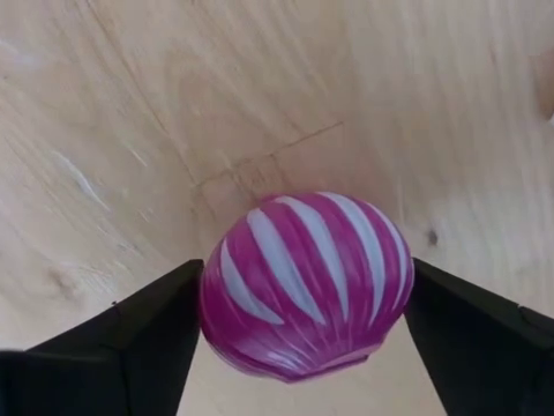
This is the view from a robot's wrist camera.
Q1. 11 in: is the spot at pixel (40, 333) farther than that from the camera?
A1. No.

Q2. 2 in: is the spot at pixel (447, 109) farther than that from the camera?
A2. Yes.

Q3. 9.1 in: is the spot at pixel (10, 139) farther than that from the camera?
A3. No.

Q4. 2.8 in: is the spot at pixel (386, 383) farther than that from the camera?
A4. Yes.

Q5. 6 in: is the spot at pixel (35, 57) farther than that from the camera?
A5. No.

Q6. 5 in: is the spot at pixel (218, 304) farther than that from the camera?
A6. No.

